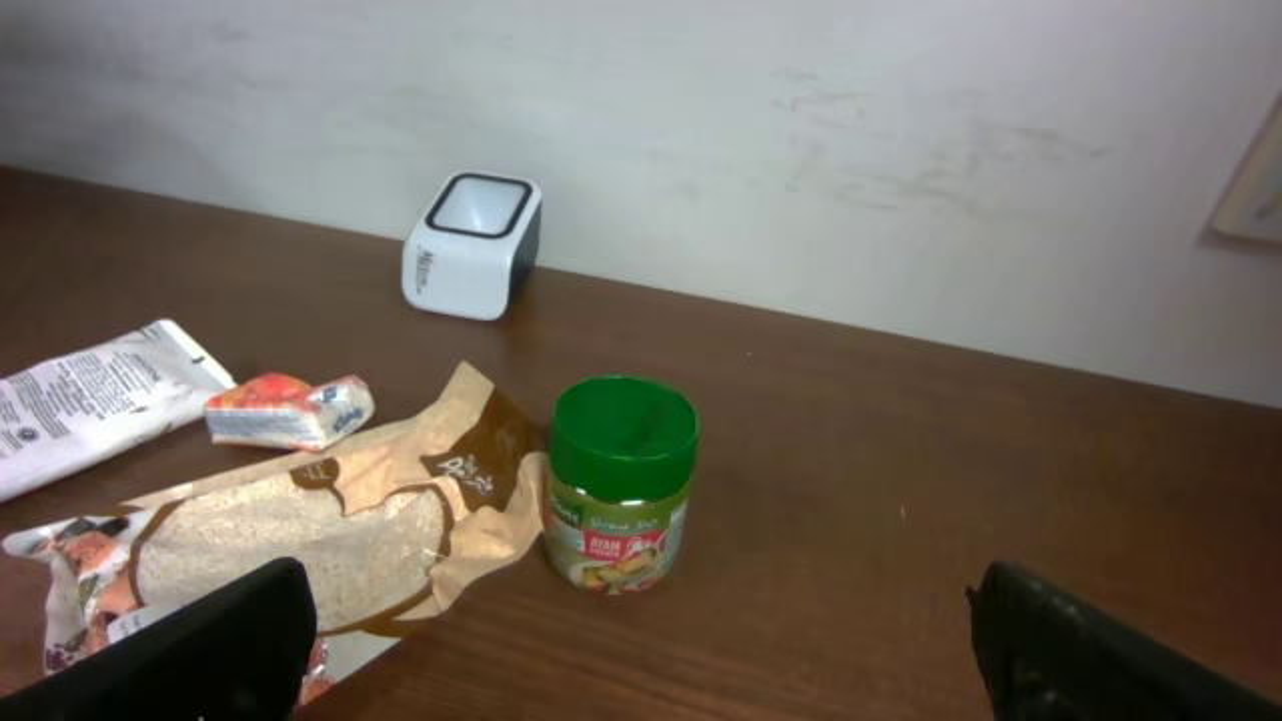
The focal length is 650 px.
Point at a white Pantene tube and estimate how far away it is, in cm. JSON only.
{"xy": [113, 393], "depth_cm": 34.8}
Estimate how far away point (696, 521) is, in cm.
35.8
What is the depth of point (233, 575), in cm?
27.5
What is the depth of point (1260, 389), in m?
0.57
